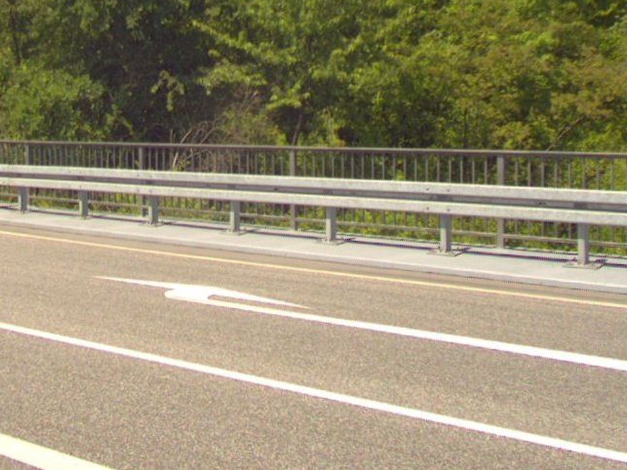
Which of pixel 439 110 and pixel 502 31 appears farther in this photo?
pixel 439 110

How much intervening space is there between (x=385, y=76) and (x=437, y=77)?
7.82ft

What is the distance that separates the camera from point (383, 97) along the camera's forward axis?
2384 centimetres

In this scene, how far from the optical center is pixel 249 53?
78.3ft

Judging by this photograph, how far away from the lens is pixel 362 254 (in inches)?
403

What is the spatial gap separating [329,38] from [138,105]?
4.61m

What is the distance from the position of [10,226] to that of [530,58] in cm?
1668

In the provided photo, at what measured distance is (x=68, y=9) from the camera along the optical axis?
813 inches

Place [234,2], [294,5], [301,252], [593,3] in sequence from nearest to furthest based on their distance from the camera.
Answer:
1. [301,252]
2. [294,5]
3. [234,2]
4. [593,3]

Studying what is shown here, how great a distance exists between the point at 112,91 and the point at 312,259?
13.5 meters

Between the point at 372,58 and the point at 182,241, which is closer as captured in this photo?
the point at 182,241

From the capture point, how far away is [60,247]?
35.3 feet

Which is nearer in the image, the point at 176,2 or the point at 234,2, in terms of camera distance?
the point at 176,2

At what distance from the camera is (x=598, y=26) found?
32.1 m

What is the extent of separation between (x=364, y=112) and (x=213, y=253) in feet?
44.0

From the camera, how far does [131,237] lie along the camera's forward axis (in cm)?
1174

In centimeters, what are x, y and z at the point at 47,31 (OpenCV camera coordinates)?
(-739, -545, 2619)

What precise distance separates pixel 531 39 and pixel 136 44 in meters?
10.0

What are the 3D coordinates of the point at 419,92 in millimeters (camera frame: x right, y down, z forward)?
(2537, -3420, 24681)

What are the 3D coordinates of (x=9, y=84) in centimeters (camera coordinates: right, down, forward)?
(-801, -379, 2472)

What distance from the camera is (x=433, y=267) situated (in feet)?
32.1

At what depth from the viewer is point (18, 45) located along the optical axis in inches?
909

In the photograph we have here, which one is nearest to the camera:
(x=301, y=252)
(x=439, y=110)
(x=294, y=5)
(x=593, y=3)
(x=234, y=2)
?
(x=301, y=252)
